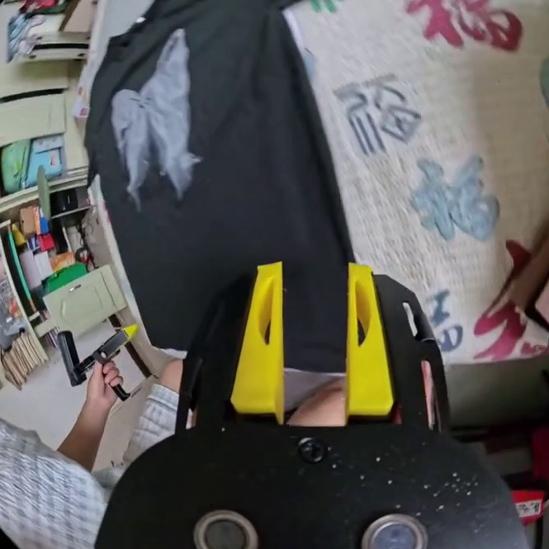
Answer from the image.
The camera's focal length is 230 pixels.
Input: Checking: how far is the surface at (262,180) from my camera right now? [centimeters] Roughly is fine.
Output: 17 cm.
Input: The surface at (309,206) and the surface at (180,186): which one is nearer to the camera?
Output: The surface at (309,206).
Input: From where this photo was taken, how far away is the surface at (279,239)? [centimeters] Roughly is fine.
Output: 18 cm.
